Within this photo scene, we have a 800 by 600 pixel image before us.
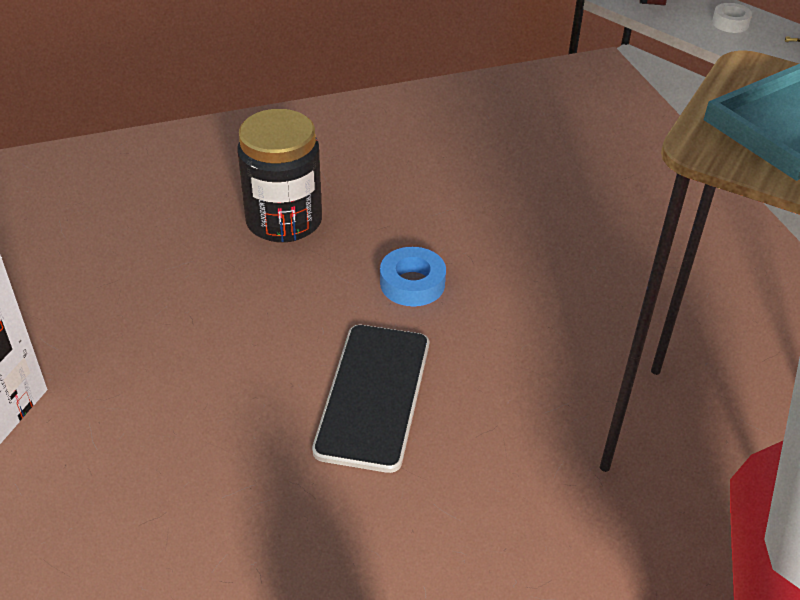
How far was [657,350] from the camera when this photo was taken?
2.719 ft

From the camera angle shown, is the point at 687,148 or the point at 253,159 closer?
the point at 687,148

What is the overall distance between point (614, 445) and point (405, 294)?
0.24 metres

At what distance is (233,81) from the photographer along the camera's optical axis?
7.567 ft

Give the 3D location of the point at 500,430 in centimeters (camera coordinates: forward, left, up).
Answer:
(79.9, -8.1, -10.5)

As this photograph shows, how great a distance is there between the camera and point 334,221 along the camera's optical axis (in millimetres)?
983

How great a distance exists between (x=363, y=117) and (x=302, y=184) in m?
0.23

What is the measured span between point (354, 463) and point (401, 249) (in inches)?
9.40

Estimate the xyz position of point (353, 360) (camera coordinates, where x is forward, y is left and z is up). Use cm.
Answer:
(84.0, 3.9, -5.1)

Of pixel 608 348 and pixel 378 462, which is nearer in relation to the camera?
pixel 378 462

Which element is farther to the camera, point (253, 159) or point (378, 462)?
point (253, 159)

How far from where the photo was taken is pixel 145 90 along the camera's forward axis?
227.2cm

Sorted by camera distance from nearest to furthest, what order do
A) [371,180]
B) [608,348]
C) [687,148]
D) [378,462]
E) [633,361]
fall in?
1. [687,148]
2. [633,361]
3. [378,462]
4. [608,348]
5. [371,180]

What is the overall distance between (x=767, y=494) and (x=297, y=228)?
54.7 centimetres

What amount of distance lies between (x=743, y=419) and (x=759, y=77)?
1.008ft

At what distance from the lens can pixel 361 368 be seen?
83.3 centimetres

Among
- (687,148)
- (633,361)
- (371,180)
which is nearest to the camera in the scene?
(687,148)

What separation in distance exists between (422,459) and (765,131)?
14.05 inches

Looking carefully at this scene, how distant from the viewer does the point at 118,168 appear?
1038mm

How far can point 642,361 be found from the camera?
2.809ft

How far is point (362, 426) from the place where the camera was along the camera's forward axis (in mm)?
789

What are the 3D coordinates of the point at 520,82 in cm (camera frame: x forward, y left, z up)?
(117.3, -14.2, 25.6)

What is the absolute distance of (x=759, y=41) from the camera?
53.99 inches
